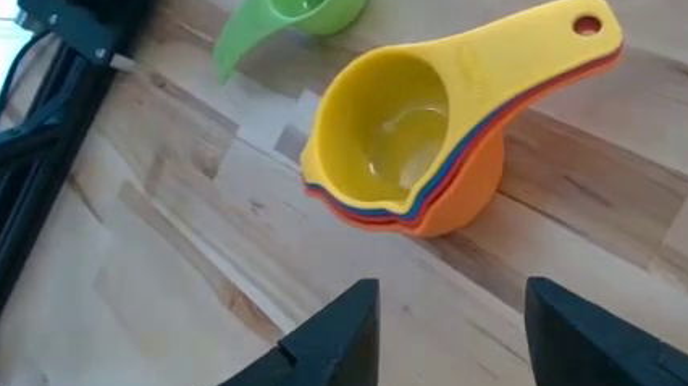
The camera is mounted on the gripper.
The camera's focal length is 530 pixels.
Tell me whether the handle at (x=254, y=23) sits left of the fingers.
Answer: Yes
How much more must the gripper move forward for its fingers to be level with the yellow cup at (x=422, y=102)? Report lengths in mm. Just the number.
Answer: 151
Would the hand remain short of the handle at (x=254, y=23) following a 500 millimeters forward move along its axis?
Answer: No
If I want the jaws centered on the handle at (x=254, y=23) vertically in the wrist view, how far up or down do I go? Report lengths in mm. Just the number. Use signs: + is down.
Answer: -50
The yellow cup sideways from the fingers: how far? Report lengths in mm. Just the number. Positive means left.
Answer: 5
Looking through the gripper camera, what's the vertical distance between the gripper's aim line and the yellow cup? Report lengths in mm. Just the number. Use signs: + is down.
Answer: -17
